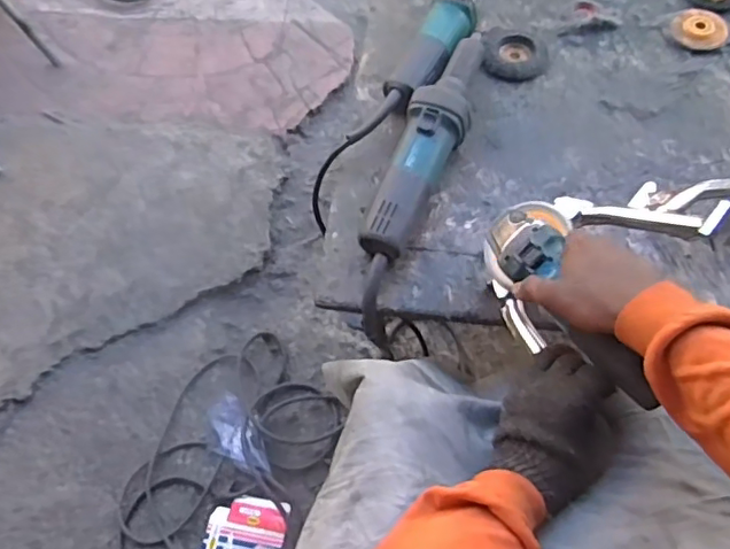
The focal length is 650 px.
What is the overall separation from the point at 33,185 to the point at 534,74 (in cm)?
102.2

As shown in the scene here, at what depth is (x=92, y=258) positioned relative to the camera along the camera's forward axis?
128.3 cm

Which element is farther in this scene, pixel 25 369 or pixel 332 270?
pixel 25 369

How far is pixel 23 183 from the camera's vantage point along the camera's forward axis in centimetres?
137.4

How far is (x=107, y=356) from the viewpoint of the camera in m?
1.216

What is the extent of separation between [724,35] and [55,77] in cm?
138.3

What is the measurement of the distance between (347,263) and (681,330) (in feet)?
1.368

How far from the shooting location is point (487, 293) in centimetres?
76.2

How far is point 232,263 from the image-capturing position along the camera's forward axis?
1247 mm

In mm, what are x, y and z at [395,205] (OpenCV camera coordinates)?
(36, -81, 761)

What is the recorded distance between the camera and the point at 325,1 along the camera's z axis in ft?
5.148

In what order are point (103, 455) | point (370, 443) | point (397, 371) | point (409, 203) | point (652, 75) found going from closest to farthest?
point (370, 443), point (397, 371), point (409, 203), point (652, 75), point (103, 455)

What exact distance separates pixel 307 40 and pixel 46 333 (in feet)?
2.725

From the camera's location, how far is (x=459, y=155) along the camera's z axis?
861 mm

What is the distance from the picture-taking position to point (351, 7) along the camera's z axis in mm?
1548

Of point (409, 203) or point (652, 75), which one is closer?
point (409, 203)

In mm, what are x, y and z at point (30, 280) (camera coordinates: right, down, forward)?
(-629, 13, 1273)

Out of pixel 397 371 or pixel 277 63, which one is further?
pixel 277 63

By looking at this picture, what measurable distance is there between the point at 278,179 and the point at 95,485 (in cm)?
64.9

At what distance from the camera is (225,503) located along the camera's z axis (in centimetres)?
107.3

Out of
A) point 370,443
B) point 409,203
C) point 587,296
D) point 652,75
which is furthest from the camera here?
point 652,75

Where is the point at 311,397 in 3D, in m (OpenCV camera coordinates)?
(-0.092, 0.216, 1.143)

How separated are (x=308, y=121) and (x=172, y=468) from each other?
2.450 ft
